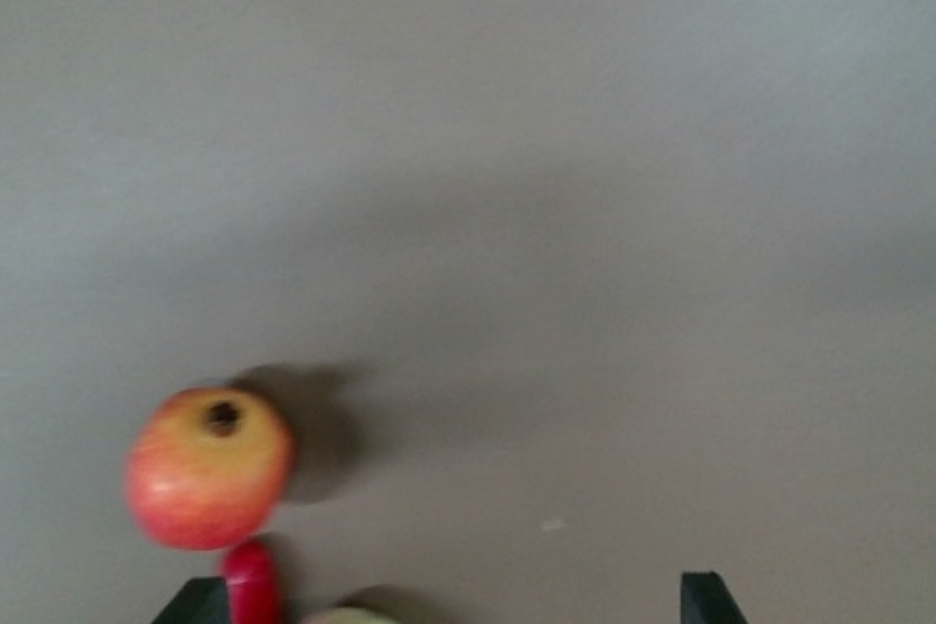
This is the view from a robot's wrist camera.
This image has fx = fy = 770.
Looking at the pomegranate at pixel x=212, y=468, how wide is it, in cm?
I'd estimate 7.6 centimeters.
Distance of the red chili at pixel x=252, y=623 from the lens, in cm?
Its depth is about 41.5 centimeters.
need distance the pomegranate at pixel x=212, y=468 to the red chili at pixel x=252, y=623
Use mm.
About 108 millimeters, straight-line.
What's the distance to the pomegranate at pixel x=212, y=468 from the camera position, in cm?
Roughly 36.4 centimeters from the viewpoint.
